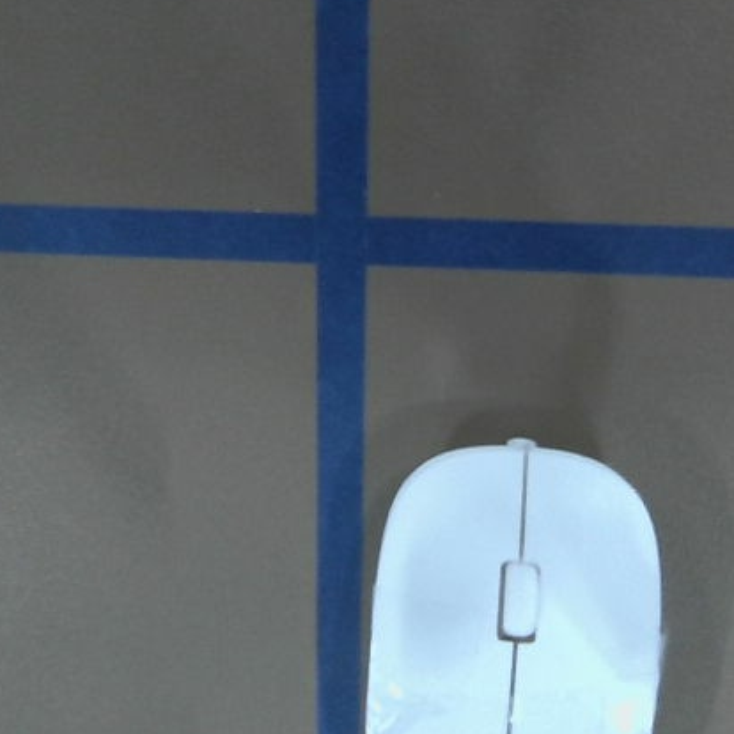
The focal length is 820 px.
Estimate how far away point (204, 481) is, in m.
0.17
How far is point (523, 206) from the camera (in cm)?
15.3
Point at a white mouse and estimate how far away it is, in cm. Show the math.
Location: (518, 610)
Edges: (374, 589), (660, 589)
Size in the image = 660 - 374 = 286 px
Actual size ~ 5.2 cm
Distance = focal length * actual size / size in the image = 820 * 5.2 / 286 = 14.9 cm
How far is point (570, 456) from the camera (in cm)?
14.9
